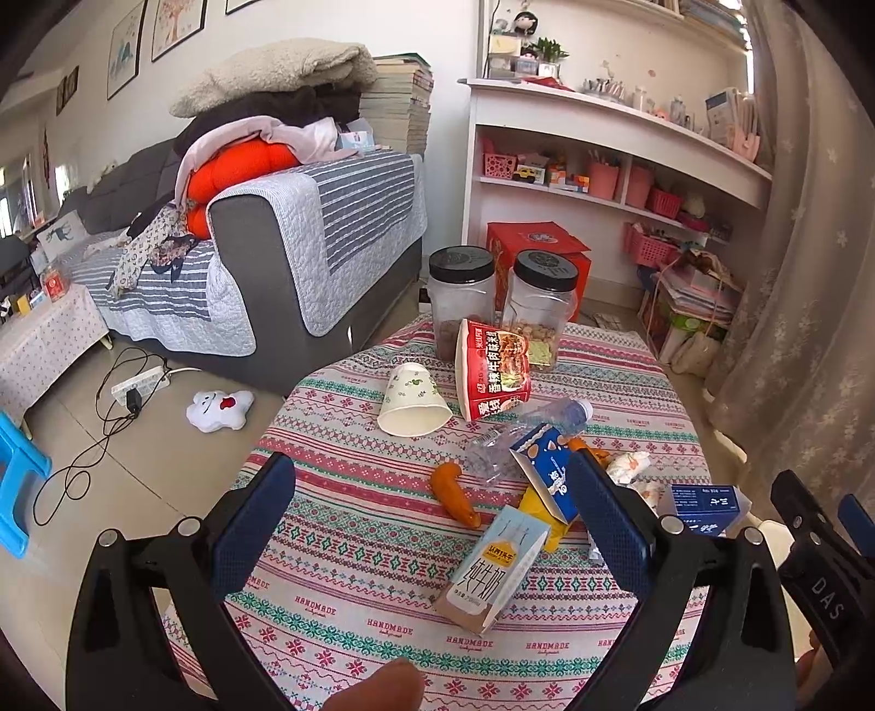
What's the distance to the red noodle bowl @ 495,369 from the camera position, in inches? roughly 15.8 in
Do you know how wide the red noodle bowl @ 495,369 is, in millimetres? roughly 93 mm
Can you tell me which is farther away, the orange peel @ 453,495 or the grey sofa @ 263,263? the grey sofa
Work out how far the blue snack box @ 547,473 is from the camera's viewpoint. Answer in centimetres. roughly 31.6 cm
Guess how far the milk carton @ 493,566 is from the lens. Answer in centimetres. roughly 24.4 cm
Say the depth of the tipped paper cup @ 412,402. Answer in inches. roughly 15.0 in
